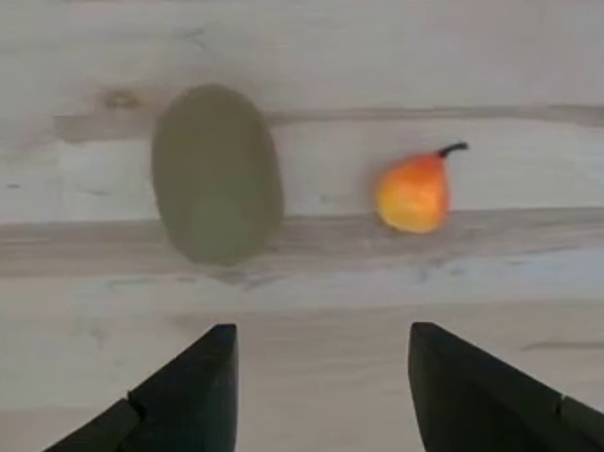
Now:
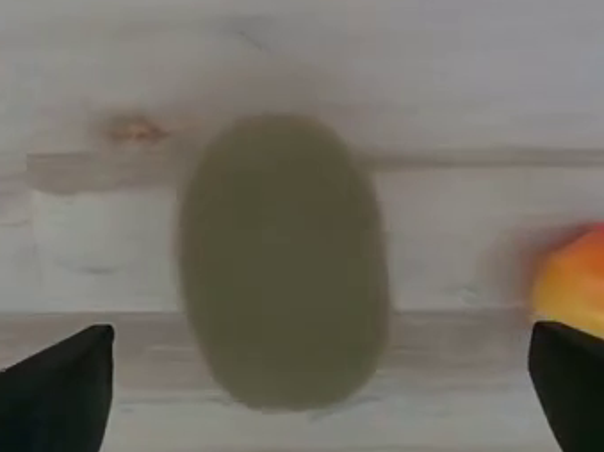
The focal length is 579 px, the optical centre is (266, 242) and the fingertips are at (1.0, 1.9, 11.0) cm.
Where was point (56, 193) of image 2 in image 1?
[72, 141]
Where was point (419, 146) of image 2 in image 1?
[301, 109]
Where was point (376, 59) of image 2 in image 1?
[272, 54]
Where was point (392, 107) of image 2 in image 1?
[284, 84]
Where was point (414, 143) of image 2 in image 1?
[298, 106]
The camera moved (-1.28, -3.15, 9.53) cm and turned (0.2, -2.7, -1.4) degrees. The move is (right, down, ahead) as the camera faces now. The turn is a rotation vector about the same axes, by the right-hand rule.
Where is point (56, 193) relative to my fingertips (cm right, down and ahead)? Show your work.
Match in image 1: (72, 141)
Lens distortion: small
Corrected for the turn = (72, 141) rotated by (-0.2, 2.7, 1.4) degrees = (104, 140)
Shift in y = 140 - 193 = -53 px
Pixels from centre = 140 - 242 = -102 px
Depth = (focal length * move down - pixels from centre * move ahead) / shift = (579 * (-3.15) - (-102) * 9.53) / (-53) = (-1823.85 - (-972.06)) / (-53) = -851.79 / (-53) = 16.1 cm
Right of the camera = (x - centre x) * depth / focal length = (56 - 266) * 16.1 / 579 = -5.8 cm
Down from the camera = (y - centre y) * depth / focal length = (193 - 242) * 16.1 / 579 = -1.4 cm
From the fingertips = (right, down, depth) - fingertips = (-5.8, -1.4, 16.1) - (1.0, 1.9, 11.0) = (-6.8, -3.3, 5.1) cm
Between the fingers? no
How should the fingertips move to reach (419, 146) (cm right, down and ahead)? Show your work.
Match in image 1: (301, 109)
Lens distortion: small
Corrected for the turn = (301, 109) rotated by (-0.2, 2.7, 1.4) degrees = (332, 112)
Shift in x = 332 - 419 = -87 px
Pixels from centre = 332 - 266 = 66 px
Depth = (focal length * move right - pixels from centre * move ahead) / shift = (579 * (-1.28) - 66 * 9.53) / (-87) = (-741.12 - 628.98) / (-87) = -1370.1 / (-87) = 15.7 cm
Right of the camera = (x - centre x) * depth / focal length = (419 - 266) * 15.7 / 579 = 4.1 cm
Down from the camera = (y - centre y) * depth / focal length = (146 - 242) * 15.7 / 579 = -2.6 cm
From the fingertips = (right, down, depth) - fingertips = (4.1, -2.6, 15.7) - (1.0, 1.9, 11.0) = (3.1, -4.5, 4.7) cm
Between the fingers? no
